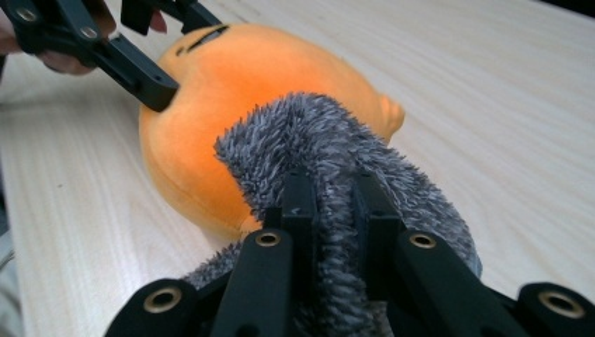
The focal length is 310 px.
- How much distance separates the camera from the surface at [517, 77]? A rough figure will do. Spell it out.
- Twelve inches
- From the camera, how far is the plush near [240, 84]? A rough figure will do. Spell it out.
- Six inches
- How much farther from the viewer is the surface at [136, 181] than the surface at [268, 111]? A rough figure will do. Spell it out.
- Four inches
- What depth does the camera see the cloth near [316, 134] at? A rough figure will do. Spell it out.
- Four inches
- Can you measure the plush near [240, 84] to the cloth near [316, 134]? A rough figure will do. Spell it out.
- Two inches
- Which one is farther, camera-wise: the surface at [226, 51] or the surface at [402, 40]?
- The surface at [402, 40]
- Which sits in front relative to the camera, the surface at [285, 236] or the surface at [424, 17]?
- The surface at [285, 236]
